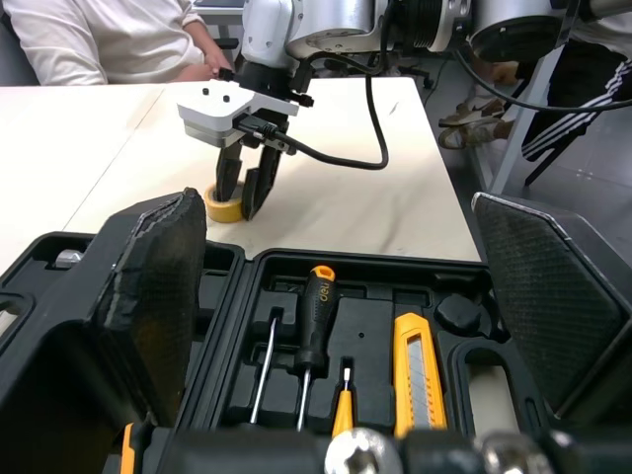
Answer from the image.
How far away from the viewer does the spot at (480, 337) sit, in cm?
27.2
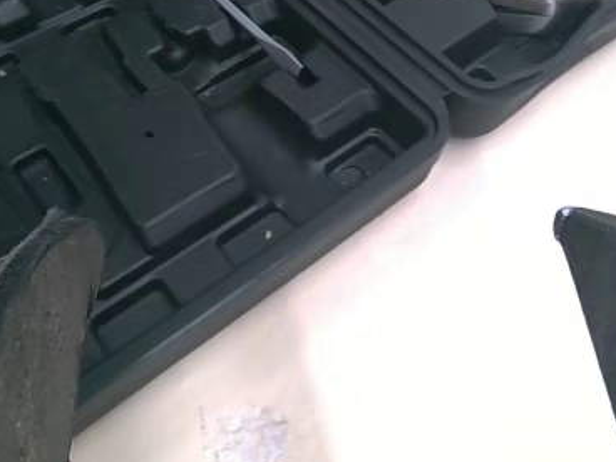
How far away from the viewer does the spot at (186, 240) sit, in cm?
21.0
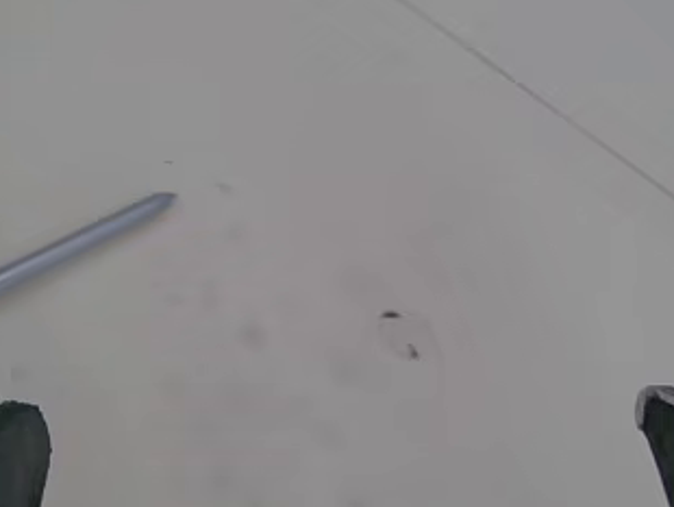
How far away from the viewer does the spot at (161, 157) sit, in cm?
22.1
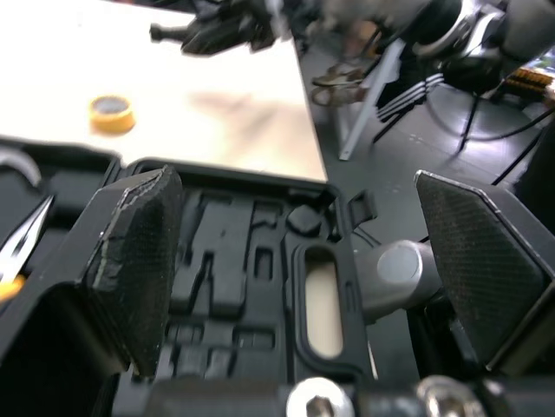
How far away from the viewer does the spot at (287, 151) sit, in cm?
40.5
